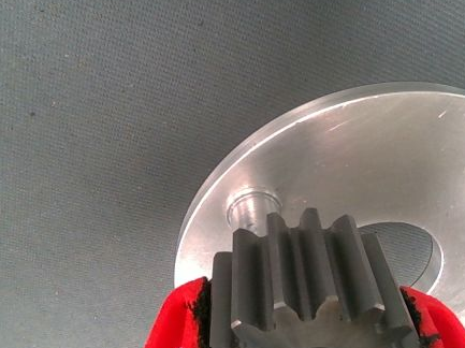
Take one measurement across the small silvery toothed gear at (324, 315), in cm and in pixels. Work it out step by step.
Actual size ≈ 3.6 cm
Edges: (212, 315), (408, 315)
Size in the image = 408 - 212 = 196 px
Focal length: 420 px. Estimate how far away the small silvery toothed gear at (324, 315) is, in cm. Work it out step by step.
Depth = focal length × actual size / size in the image = 420 × 3.6 / 196 = 7.7 cm
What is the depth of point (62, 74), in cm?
10.2
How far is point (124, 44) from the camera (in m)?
0.100
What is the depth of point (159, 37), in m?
0.100
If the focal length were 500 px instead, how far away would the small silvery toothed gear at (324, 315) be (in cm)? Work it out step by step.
Depth = focal length × actual size / size in the image = 500 × 3.6 / 196 = 9.2 cm
